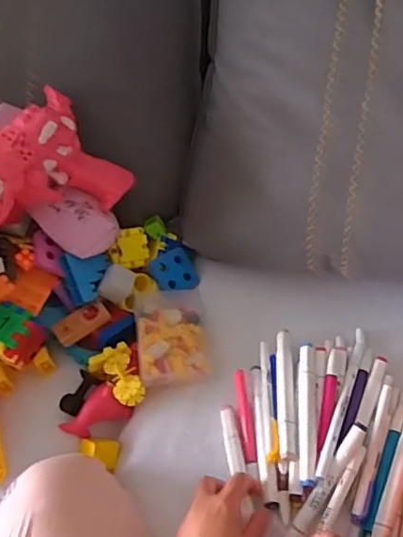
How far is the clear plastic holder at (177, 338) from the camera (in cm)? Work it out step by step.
Opposite edges: (172, 291), (172, 384)
Real span: about 10.8 cm
Span in pixels = 384 - 291 = 93 px
Focal length: about 570 px
Distance = focal length * real span / span in pixels = 570 * 10.8 / 93 = 66.2 cm
